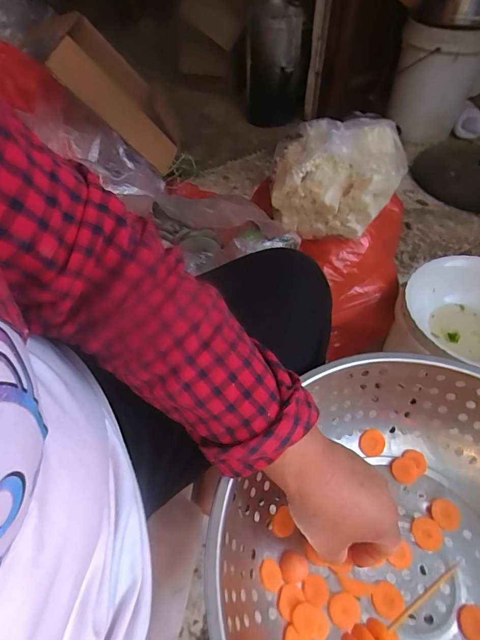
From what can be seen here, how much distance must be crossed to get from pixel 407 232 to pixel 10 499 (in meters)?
1.14

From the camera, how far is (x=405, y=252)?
1.01m

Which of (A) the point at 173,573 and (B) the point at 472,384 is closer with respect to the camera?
(B) the point at 472,384

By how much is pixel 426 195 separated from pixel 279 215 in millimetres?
735

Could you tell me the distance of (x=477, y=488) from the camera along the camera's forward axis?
364 millimetres

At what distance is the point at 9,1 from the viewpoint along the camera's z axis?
108.0 cm

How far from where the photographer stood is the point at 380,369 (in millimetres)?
364

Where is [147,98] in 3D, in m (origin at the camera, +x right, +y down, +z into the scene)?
(-0.279, -0.670, 1.118)

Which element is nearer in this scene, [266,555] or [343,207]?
[266,555]

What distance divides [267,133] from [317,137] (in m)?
0.92

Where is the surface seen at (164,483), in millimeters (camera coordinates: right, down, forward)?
(-83, 178, 404)

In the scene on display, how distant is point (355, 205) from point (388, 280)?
16.4 centimetres

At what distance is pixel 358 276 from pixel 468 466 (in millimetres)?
366

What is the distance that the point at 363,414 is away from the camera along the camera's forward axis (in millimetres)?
384

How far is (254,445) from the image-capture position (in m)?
0.25

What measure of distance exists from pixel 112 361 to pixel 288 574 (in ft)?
0.79

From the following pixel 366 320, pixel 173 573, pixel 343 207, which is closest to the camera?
pixel 173 573

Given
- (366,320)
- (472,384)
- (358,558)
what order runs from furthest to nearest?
(366,320) > (472,384) > (358,558)

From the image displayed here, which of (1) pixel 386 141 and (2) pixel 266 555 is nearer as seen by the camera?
(2) pixel 266 555

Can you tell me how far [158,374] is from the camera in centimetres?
25.1

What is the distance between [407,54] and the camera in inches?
45.54

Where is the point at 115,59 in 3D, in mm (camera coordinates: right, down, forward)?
(-361, -756, 1073)

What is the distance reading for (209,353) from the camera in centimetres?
25.0
